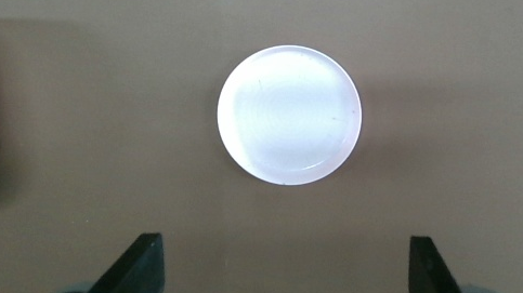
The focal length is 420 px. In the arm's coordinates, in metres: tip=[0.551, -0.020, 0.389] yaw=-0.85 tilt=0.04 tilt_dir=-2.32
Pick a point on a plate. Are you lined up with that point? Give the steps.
Plate: at (288, 105)
Going straight down, the gripper lands at: (306, 94)
Error right in the picture ~ -0.024 m
Error up in the picture ~ -0.015 m
Picture right, in the arm's axes = (cos(yaw), sin(yaw)) = (cos(-0.85), sin(-0.85)) = (0.660, -0.751)
Picture up, in the arm's axes = (-sin(yaw), cos(yaw)) = (0.751, 0.660)
Move = error right * picture right + error up * picture up = -0.024 * (0.660, -0.751) + (-0.015) * (0.751, 0.660) = (-0.027, 0.008) m
New position = tip + move = (0.551, -0.020) + (-0.027, 0.008) = (0.524, -0.012) m
Length of the move = sqrt((-0.027)**2 + 0.008**2) = 0.028 m
Lined up (within 0.02 m)? 0.028 >= 0.02, so no
